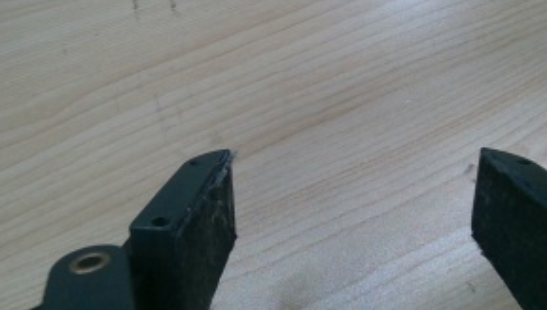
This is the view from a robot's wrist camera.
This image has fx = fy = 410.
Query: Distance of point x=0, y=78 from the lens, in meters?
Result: 0.233 m
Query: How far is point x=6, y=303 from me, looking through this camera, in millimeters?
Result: 162 mm
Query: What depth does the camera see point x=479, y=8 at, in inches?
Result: 7.8 in
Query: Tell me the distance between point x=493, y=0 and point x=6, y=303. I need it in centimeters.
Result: 25.2 cm
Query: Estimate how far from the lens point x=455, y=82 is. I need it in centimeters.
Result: 17.7 cm
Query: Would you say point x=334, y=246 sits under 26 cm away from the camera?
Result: Yes
